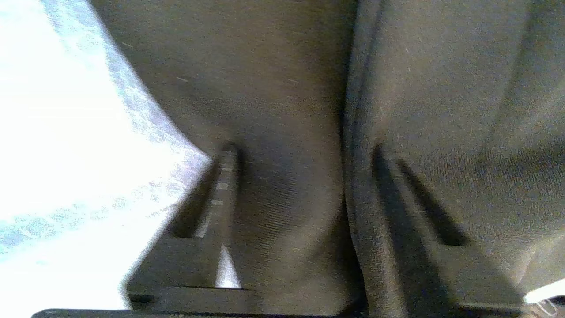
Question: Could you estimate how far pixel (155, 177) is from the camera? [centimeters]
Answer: Approximately 11.8 cm

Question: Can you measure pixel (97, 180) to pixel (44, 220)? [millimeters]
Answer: Approximately 24 mm

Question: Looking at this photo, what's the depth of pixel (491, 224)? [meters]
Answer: Approximately 0.115 m

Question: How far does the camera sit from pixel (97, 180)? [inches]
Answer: Approximately 4.4 in

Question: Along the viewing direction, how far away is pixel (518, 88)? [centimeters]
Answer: Approximately 9.7 cm

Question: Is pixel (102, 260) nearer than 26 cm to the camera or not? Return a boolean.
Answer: True

